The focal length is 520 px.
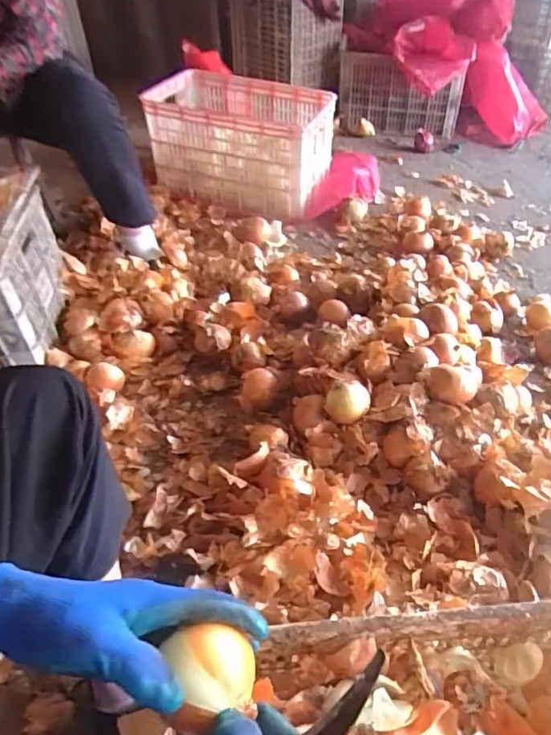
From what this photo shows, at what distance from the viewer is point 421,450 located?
83.3cm

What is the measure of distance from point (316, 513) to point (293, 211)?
2.771 ft

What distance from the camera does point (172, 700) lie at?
12.18 inches

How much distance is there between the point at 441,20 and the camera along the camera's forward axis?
129.8 centimetres

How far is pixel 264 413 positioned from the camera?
0.97 meters

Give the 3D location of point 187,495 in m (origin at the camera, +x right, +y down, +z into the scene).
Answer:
(-0.132, 0.213, 0.860)

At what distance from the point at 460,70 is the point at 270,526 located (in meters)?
1.33

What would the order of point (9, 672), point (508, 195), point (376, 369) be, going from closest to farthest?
1. point (9, 672)
2. point (376, 369)
3. point (508, 195)

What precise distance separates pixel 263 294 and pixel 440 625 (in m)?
0.80

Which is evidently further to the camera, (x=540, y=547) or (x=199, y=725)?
(x=540, y=547)

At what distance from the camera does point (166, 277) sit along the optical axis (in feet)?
3.81

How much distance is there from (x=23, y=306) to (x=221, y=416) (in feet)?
1.22

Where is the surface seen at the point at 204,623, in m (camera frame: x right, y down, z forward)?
(-0.045, 0.176, 0.353)

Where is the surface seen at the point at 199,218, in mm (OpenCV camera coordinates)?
(-172, -360, 1368)

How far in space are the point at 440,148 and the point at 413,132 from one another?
10.7cm

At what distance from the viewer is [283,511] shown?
0.78 m

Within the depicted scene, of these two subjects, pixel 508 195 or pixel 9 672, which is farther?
pixel 508 195

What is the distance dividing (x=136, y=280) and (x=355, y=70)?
0.84 metres

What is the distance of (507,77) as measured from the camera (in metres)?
1.49

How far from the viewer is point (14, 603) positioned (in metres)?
0.33

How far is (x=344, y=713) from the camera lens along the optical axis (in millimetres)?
315

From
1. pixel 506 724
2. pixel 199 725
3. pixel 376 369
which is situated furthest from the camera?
pixel 376 369

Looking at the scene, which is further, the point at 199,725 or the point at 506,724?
the point at 506,724
